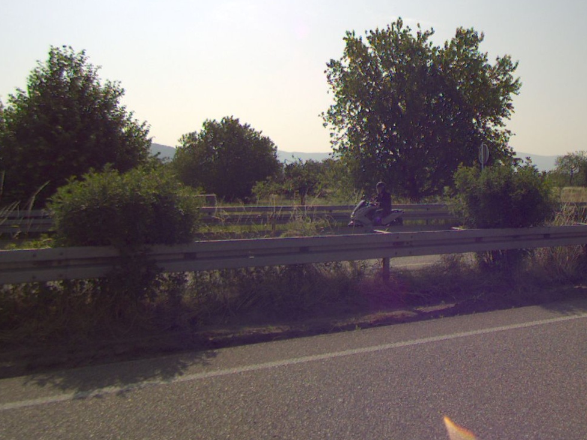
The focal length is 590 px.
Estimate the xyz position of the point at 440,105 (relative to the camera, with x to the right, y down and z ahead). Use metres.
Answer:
(7.52, -5.64, 29.37)

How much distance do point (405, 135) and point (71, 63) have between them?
57.5ft

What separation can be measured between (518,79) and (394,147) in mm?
8126

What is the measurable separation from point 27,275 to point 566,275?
718cm

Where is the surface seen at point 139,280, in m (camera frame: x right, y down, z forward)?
(-1.51, 0.57, 6.19)

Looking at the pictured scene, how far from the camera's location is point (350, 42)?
103ft

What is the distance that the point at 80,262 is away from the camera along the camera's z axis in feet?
19.5

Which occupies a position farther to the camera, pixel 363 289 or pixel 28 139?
pixel 28 139

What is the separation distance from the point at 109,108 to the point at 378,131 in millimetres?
16424

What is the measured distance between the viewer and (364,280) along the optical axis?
24.8ft

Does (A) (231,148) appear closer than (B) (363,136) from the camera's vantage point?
No

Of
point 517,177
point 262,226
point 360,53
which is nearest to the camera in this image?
point 262,226

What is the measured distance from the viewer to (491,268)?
8.28 m

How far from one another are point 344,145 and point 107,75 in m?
16.0

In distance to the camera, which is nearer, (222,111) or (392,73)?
(392,73)

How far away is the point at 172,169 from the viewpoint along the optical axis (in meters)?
6.34

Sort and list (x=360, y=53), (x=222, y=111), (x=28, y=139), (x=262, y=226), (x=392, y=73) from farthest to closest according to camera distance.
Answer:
(x=222, y=111)
(x=360, y=53)
(x=392, y=73)
(x=28, y=139)
(x=262, y=226)

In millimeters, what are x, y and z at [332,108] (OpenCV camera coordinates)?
(2387, -6450, 35248)

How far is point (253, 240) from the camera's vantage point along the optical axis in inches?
262

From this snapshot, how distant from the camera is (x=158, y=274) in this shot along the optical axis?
6374 millimetres

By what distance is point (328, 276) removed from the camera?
7465mm

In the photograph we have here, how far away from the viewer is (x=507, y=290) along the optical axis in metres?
7.44

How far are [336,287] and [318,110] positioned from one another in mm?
29086
